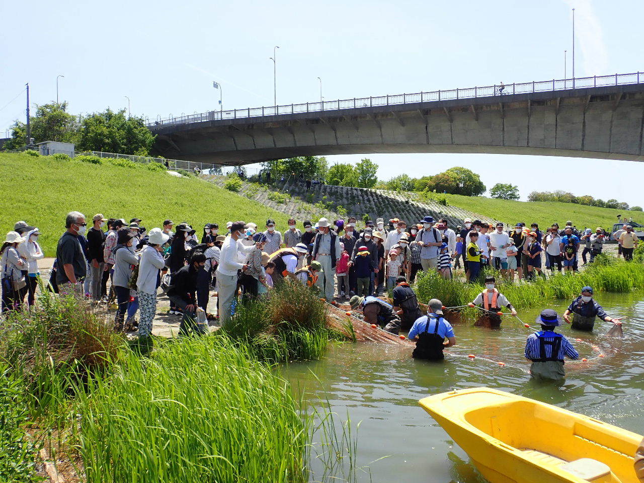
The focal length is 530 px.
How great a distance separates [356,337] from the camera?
31.9ft

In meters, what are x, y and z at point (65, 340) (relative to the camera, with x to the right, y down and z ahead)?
(-2.92, 1.13, 5.96)

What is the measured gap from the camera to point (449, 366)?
853 cm

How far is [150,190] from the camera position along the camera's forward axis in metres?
36.9

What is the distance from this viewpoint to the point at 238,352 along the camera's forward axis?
573 centimetres

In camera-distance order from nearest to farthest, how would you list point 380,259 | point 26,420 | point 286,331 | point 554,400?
point 26,420 → point 554,400 → point 286,331 → point 380,259

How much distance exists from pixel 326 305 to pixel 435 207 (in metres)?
46.7

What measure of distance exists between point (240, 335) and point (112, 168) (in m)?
37.5

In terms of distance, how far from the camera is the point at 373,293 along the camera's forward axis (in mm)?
14367

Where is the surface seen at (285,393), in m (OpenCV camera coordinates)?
(-0.34, 1.41, 4.90)

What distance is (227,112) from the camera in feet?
156

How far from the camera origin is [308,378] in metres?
7.76

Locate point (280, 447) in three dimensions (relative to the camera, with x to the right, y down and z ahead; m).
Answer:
(-0.33, 1.66, 4.23)

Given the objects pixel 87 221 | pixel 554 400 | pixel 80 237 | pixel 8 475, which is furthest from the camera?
pixel 87 221

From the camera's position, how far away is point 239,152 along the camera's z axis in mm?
52031

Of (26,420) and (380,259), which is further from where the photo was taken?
(380,259)

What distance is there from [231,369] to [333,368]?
315 cm

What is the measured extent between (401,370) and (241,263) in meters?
3.34

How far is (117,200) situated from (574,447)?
32.2 m

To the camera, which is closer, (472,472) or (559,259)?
(472,472)

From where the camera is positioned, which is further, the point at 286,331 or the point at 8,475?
the point at 286,331

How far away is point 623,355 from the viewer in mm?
9617

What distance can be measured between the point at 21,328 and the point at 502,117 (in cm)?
3294
